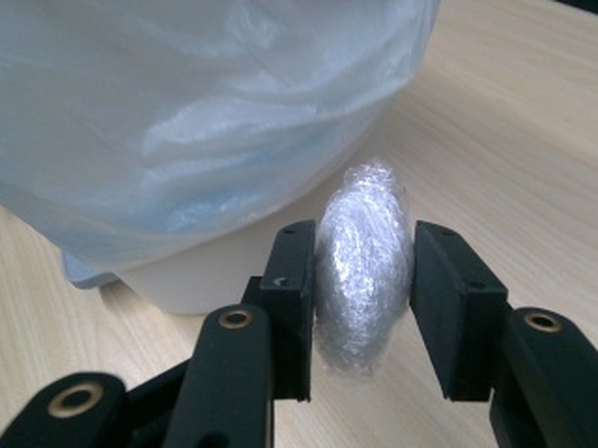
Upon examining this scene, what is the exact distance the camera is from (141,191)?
0.14 meters

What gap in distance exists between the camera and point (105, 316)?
10.54 inches

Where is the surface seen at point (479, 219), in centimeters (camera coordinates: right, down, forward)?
(12.2, -0.3, 26.7)

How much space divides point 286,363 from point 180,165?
0.09m

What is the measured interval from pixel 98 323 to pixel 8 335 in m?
0.06

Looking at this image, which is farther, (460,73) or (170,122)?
(460,73)

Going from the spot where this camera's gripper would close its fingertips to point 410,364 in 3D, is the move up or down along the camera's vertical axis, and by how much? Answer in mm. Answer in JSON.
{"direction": "down", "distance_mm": 71}

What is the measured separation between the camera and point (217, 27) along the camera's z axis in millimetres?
115

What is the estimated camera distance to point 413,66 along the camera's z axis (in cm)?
14.7

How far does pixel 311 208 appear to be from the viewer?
21.8 cm

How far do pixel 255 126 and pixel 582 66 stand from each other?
1.161 ft

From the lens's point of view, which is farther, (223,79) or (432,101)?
(432,101)

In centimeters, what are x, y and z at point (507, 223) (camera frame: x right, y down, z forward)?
(13.9, -0.1, 26.2)

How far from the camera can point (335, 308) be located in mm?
87

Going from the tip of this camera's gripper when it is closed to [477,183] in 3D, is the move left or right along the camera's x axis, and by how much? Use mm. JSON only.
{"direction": "right", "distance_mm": 113}

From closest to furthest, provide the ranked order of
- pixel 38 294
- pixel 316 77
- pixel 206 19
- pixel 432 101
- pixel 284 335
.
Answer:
1. pixel 284 335
2. pixel 206 19
3. pixel 316 77
4. pixel 38 294
5. pixel 432 101

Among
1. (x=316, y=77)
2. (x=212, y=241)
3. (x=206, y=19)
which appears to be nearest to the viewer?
(x=206, y=19)

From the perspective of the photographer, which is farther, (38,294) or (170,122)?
(38,294)

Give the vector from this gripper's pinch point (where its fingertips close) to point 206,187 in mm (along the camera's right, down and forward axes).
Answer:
(-48, -19, 35)

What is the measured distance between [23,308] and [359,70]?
273 millimetres

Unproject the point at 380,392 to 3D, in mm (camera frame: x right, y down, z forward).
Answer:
(44, 90, 213)

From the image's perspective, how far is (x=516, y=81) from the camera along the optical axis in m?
0.34

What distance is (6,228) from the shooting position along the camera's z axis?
33.0 centimetres

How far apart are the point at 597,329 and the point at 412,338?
0.332 ft

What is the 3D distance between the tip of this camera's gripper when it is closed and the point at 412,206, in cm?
18.4

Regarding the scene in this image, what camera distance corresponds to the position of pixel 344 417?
210 millimetres

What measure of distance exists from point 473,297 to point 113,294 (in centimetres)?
26.2
